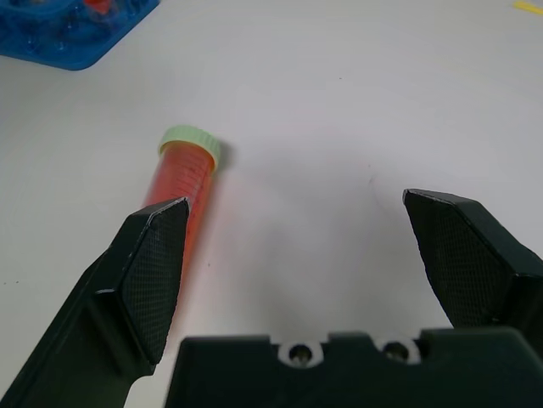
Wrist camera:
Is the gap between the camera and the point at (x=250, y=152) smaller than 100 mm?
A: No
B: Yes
A: No
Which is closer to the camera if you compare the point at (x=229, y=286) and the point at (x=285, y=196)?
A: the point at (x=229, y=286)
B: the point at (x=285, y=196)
A: the point at (x=229, y=286)
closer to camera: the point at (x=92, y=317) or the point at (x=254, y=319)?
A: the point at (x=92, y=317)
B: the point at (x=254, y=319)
A: the point at (x=92, y=317)
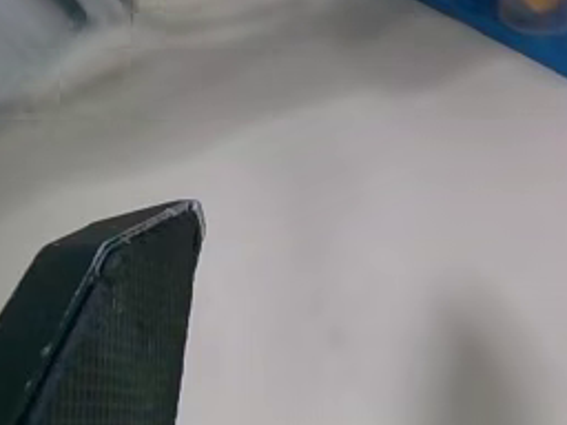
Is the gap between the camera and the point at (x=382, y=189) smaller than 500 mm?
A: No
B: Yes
B: Yes
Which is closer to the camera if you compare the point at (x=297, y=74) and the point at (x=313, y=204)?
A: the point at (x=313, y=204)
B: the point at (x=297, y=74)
A: the point at (x=313, y=204)
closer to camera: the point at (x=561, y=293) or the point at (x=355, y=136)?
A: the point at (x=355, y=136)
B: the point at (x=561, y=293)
B: the point at (x=561, y=293)
